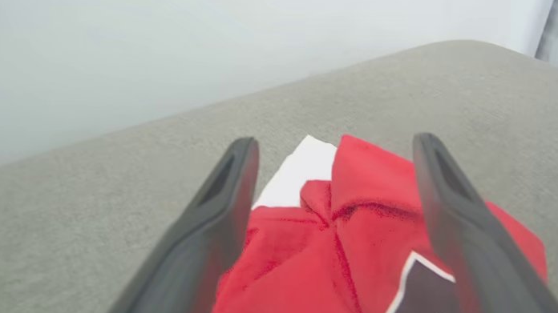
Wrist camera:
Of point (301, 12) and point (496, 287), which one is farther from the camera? point (301, 12)
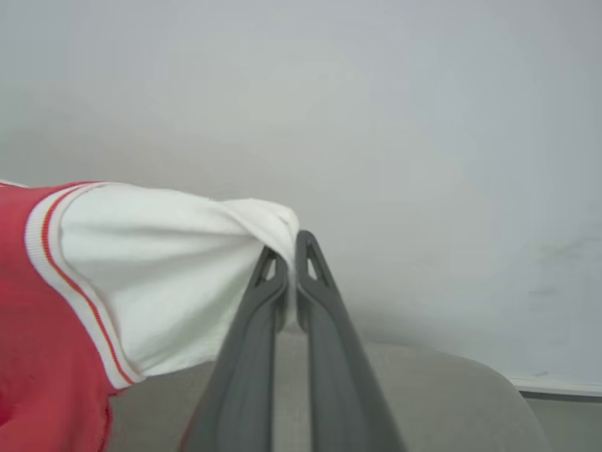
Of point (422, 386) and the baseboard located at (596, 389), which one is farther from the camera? the baseboard located at (596, 389)
